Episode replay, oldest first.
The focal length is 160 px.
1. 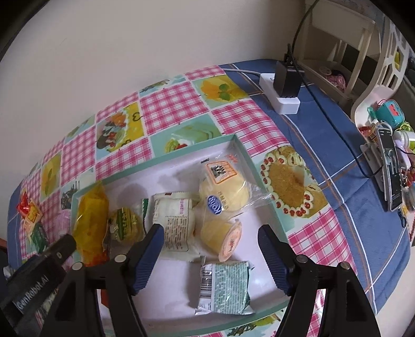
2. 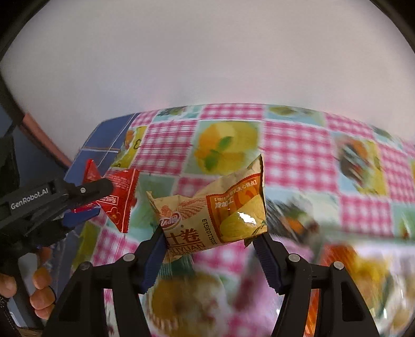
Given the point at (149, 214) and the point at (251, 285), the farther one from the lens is the point at (149, 214).
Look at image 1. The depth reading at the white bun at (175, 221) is 181 millimeters.
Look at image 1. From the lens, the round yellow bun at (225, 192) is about 155 millimeters away.
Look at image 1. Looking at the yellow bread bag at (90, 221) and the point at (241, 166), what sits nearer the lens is the yellow bread bag at (90, 221).
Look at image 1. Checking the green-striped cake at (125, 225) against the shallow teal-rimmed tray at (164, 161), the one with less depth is the green-striped cake.
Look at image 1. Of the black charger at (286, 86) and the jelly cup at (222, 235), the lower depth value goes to the jelly cup.
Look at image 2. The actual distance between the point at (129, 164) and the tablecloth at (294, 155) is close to 307 millimeters.
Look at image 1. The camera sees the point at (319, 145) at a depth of 235 millimeters.
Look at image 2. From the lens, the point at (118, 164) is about 322 millimeters away.
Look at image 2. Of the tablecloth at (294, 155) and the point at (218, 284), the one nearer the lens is the point at (218, 284).
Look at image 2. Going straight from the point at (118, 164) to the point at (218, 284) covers 304 millimeters.
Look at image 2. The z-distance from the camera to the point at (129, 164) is 311 millimeters.
